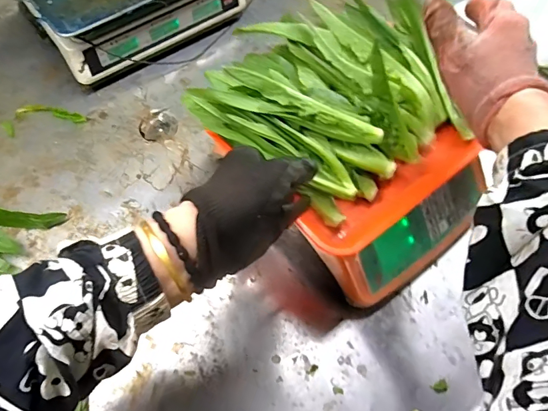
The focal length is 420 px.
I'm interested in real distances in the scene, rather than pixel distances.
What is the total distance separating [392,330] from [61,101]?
569 mm

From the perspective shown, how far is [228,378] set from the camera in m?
0.462

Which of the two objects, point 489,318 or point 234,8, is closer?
point 489,318

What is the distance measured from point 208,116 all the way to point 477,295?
11.87 inches

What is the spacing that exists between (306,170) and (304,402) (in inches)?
10.83

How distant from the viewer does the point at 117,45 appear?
0.595 m

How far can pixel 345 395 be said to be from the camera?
18.49 inches

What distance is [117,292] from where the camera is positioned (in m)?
0.240

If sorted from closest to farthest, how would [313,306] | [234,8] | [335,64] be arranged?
[335,64]
[313,306]
[234,8]

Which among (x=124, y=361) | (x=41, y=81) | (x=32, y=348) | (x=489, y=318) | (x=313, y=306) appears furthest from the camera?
(x=41, y=81)

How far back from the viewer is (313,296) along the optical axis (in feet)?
1.713

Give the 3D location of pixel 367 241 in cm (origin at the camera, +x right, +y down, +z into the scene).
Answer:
(8.7, 3.5, 42.9)

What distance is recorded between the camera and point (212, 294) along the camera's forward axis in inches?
19.62

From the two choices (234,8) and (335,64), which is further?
(234,8)

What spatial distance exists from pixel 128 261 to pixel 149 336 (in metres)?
0.256

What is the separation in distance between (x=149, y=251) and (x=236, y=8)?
581 millimetres

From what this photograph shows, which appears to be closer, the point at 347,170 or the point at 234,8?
the point at 347,170

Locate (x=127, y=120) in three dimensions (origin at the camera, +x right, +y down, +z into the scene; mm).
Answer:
(-225, -129, 609)

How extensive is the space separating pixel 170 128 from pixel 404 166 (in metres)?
0.329

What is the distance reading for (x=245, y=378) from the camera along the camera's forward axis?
46.4 centimetres

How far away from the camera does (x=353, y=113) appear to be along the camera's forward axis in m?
0.423

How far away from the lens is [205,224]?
0.257 metres

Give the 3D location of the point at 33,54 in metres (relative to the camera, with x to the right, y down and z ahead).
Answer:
(-0.407, -0.256, 0.646)
